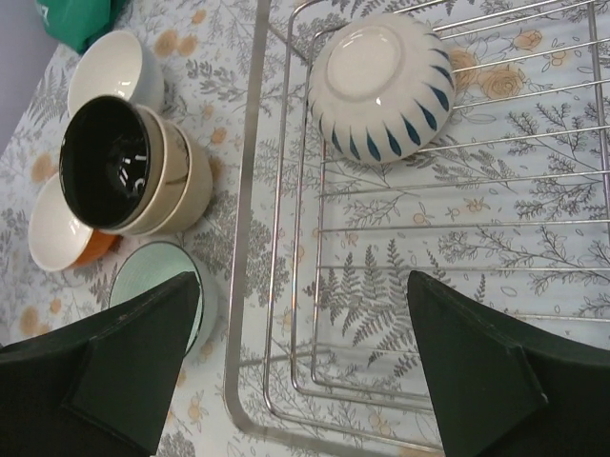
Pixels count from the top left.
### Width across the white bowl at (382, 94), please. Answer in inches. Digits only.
4.0

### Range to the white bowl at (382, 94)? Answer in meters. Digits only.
0.246

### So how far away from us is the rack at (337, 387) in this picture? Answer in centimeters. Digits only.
29.7

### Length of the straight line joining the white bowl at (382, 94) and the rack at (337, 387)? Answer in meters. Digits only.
0.222

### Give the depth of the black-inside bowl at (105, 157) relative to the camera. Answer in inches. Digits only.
13.7

